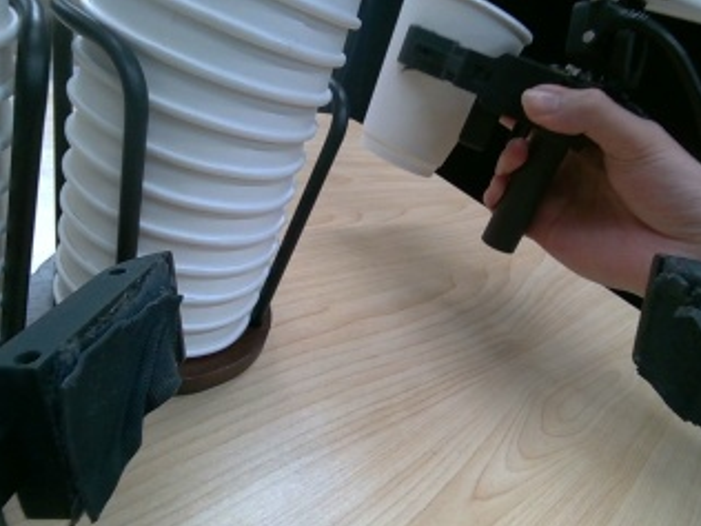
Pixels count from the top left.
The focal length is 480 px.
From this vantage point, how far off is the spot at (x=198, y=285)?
18 cm
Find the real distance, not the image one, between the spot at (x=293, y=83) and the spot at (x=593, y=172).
20 cm
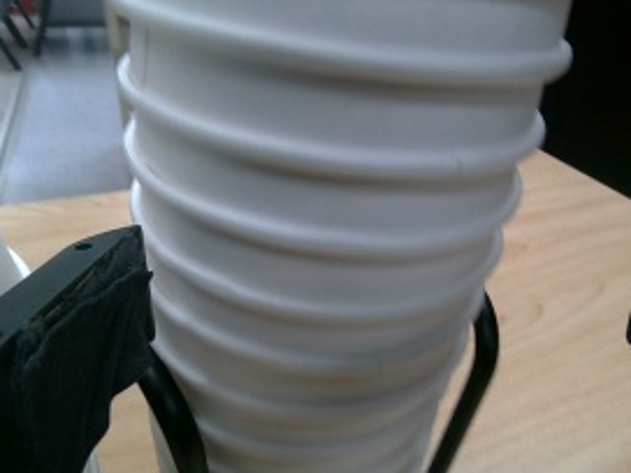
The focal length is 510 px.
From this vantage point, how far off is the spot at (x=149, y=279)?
9 cm
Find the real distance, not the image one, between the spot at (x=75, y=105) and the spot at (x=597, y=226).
253 cm
